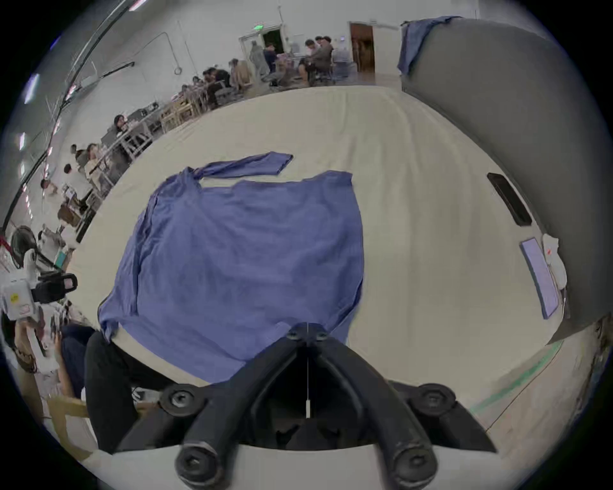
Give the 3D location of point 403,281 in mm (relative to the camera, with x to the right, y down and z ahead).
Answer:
(127, 48, 213)

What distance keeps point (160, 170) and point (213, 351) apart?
765 mm

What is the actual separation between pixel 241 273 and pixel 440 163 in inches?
18.94

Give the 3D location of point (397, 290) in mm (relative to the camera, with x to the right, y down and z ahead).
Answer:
(116, 58, 209)

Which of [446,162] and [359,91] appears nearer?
[446,162]

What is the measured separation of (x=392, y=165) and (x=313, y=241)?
0.252 meters

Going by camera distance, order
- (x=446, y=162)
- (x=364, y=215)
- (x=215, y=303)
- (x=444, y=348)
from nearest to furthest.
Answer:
(x=444, y=348) < (x=215, y=303) < (x=364, y=215) < (x=446, y=162)

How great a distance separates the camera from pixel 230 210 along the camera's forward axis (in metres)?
0.324

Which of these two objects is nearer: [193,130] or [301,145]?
[301,145]

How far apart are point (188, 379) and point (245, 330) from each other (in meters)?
0.128

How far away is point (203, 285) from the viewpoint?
0.246 meters

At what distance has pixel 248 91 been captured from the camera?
3.397m

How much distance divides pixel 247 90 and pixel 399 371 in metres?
5.473

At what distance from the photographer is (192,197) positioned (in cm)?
37.1

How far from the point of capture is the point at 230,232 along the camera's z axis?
0.293 meters

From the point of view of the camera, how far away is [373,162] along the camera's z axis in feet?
1.144

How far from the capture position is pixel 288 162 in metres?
0.386

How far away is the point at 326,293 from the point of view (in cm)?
22.1

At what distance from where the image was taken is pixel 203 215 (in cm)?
33.0

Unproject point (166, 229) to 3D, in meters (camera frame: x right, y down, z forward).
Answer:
(-0.316, -0.036, 0.331)

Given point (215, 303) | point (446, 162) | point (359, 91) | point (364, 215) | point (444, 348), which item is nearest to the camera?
point (444, 348)

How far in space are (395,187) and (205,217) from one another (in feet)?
1.224

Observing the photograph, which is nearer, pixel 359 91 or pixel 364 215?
pixel 364 215
